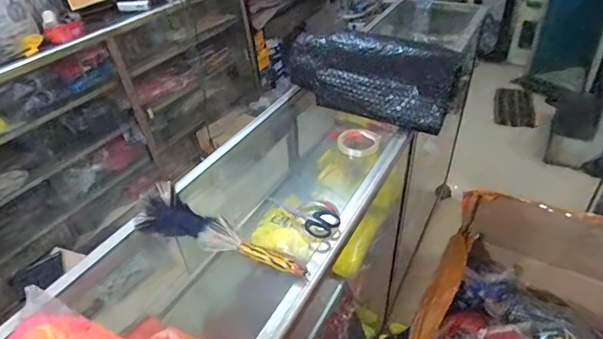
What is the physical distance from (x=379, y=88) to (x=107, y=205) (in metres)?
1.62

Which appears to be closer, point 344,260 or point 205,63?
point 344,260

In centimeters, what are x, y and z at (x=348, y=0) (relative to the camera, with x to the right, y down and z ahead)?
(29.4, -105.6, 249.9)

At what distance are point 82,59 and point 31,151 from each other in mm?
453

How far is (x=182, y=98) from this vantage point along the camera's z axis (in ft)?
7.88

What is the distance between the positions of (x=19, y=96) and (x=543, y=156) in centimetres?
273.5

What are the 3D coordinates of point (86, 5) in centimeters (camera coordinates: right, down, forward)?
(-104.5, -79.6, 193.8)

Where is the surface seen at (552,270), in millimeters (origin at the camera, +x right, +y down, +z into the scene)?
(636, 257, 1012)

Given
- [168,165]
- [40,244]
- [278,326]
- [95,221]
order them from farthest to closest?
[168,165]
[95,221]
[40,244]
[278,326]

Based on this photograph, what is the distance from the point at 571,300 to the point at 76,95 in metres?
1.99

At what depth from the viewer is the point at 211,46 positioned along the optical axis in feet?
7.95

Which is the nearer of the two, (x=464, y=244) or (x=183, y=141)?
(x=464, y=244)

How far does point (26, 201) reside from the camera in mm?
1712

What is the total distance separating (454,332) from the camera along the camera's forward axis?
87.3cm

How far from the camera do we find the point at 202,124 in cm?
247.0

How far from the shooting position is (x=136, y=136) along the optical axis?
2031mm

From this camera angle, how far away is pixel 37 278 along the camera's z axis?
1.65 metres

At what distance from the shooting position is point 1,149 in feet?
5.22

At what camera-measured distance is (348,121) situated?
57.84 inches

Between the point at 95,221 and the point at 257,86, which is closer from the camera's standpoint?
the point at 95,221

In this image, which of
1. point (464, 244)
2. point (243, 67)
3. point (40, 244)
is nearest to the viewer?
point (464, 244)

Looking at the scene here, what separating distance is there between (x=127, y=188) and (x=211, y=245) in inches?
63.04

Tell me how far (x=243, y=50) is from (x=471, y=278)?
210.8cm
